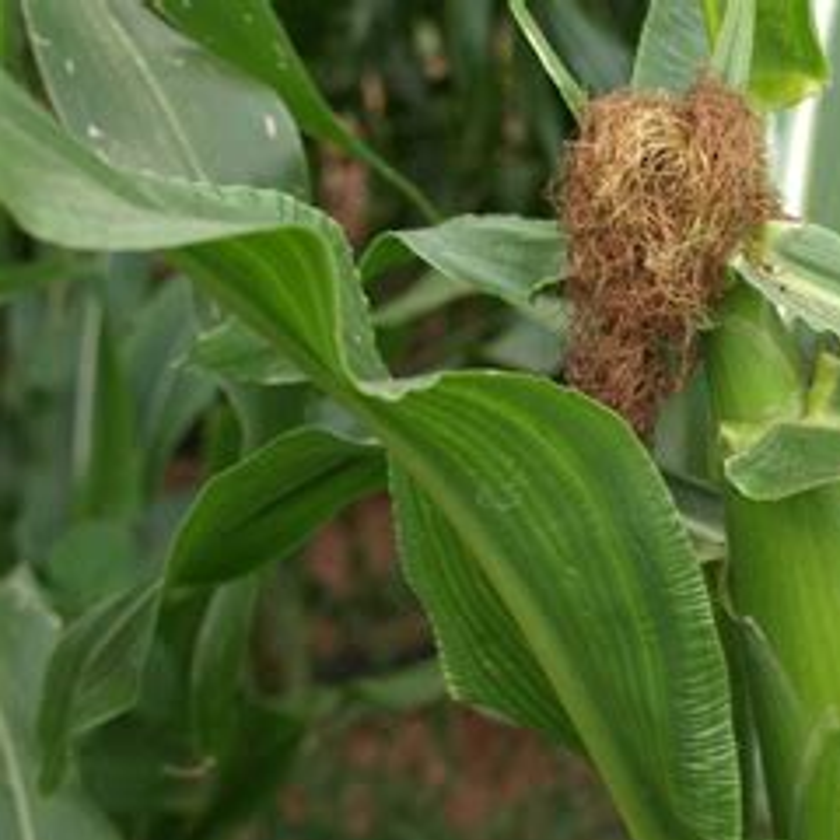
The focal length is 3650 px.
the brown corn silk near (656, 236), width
4.8 cm.
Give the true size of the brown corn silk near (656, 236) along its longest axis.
9.2 cm.
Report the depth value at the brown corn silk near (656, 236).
99.4 cm.
